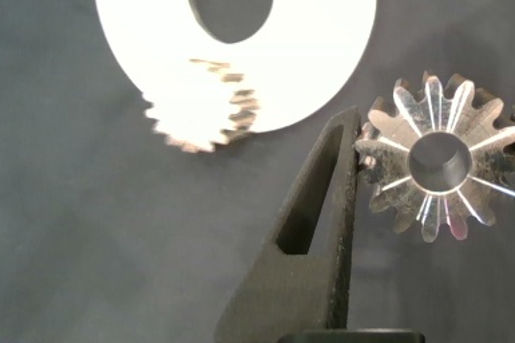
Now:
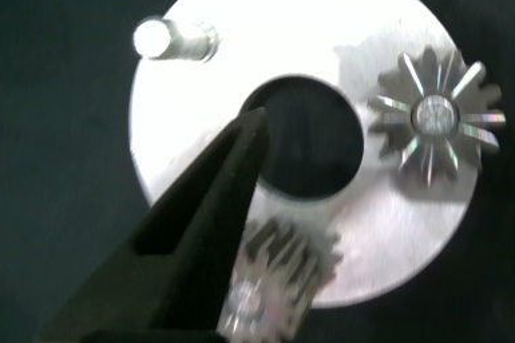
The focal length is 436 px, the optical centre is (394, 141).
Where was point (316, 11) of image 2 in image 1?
out of view
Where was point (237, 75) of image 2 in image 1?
out of view
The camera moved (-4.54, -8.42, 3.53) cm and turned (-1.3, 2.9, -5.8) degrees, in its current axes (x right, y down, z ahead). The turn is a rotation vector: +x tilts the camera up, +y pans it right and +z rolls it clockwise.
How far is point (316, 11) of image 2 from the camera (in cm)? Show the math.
In image 1: out of view, so can't triangulate
Depth ≈ 15.6 cm
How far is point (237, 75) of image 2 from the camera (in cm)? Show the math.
In image 1: out of view, so can't triangulate
Depth ≈ 16.2 cm
